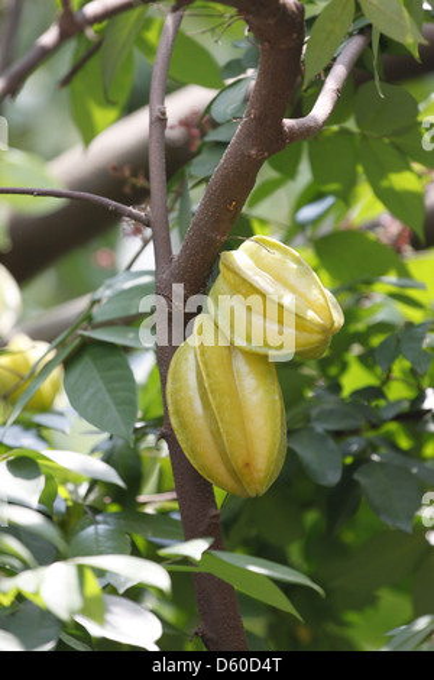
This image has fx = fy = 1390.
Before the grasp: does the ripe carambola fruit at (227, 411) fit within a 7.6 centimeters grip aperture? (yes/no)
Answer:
yes
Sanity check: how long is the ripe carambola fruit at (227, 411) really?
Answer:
~96 millimeters
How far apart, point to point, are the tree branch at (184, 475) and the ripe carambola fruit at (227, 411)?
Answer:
~57 millimeters
